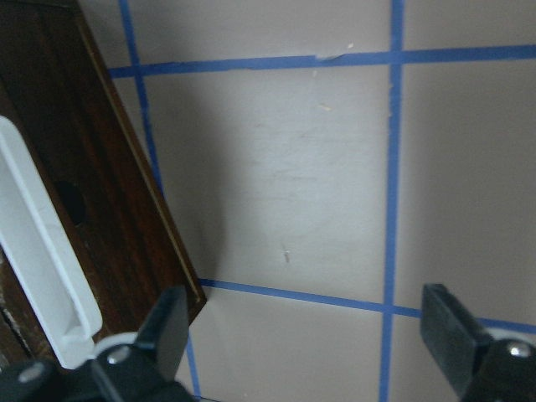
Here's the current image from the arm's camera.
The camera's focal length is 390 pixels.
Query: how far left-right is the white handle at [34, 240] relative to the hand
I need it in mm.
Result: left 169 mm
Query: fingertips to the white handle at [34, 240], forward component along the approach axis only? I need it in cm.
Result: approximately 9.1 cm
